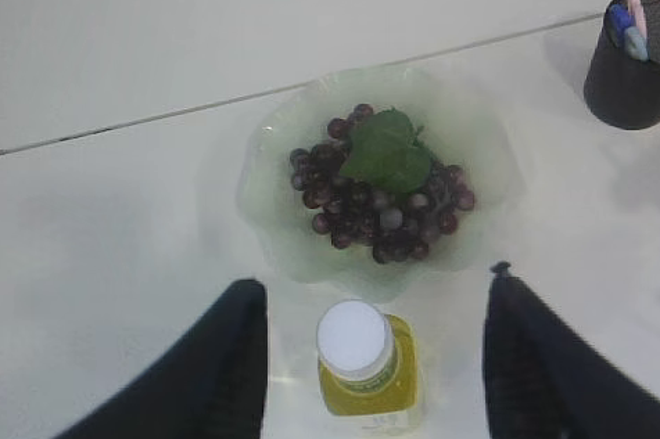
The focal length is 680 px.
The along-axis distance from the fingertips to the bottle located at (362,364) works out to 0.190 m.
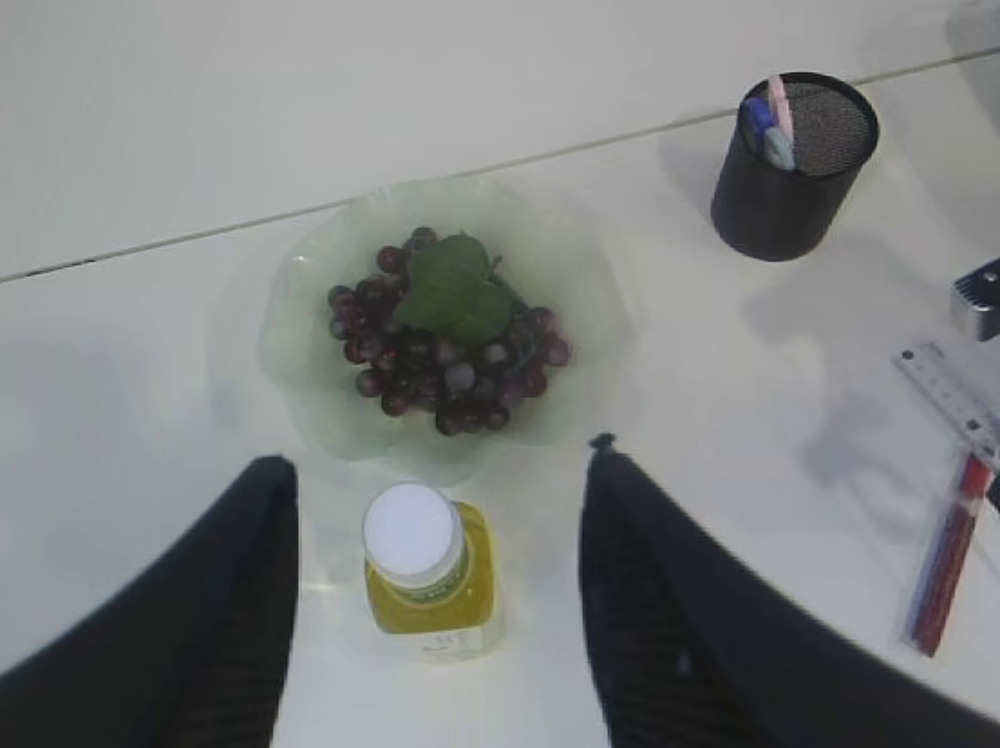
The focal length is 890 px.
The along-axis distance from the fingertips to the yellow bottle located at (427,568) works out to 0.190 m.
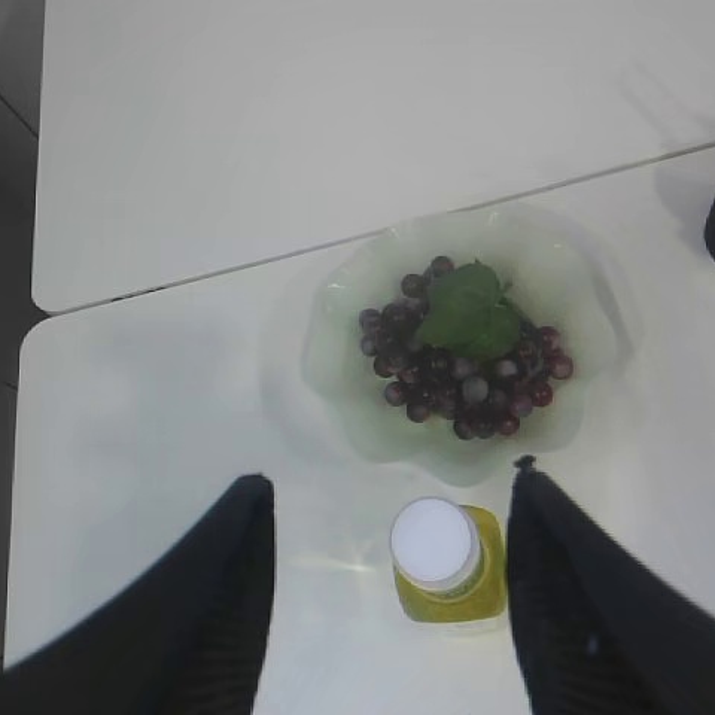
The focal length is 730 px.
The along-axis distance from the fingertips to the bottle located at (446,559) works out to 0.170 m.
